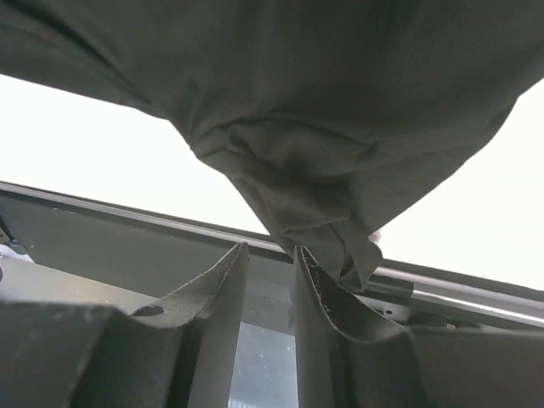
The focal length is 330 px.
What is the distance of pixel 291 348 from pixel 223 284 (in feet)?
1.207

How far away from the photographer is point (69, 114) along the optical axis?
0.816 feet

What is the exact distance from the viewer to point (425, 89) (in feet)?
0.553

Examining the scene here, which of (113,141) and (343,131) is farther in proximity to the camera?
(113,141)

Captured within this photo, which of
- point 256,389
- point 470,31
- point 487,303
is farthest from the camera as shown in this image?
point 256,389

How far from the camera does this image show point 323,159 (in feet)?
0.660

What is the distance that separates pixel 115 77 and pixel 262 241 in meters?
0.169

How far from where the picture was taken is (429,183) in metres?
0.205

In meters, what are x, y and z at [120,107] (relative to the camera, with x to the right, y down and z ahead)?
(-0.108, -0.071, 0.232)

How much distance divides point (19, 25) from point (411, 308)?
0.351 m

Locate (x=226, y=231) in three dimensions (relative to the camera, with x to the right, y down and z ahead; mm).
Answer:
(-42, 21, 300)

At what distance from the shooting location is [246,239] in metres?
0.299

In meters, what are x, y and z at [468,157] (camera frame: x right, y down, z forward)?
(0.111, -0.029, 0.187)

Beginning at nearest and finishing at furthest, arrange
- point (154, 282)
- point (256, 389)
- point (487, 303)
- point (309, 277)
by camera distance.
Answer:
point (309, 277) < point (487, 303) < point (154, 282) < point (256, 389)

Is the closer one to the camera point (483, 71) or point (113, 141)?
point (483, 71)

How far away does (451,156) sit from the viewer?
0.191m

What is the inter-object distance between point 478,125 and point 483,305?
0.580 feet

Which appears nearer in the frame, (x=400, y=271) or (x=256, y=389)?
(x=400, y=271)

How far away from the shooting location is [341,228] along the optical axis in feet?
0.764

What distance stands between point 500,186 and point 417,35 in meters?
0.111

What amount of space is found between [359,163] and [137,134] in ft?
0.533

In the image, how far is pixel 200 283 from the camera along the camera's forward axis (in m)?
0.094

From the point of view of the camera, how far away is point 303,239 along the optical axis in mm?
237
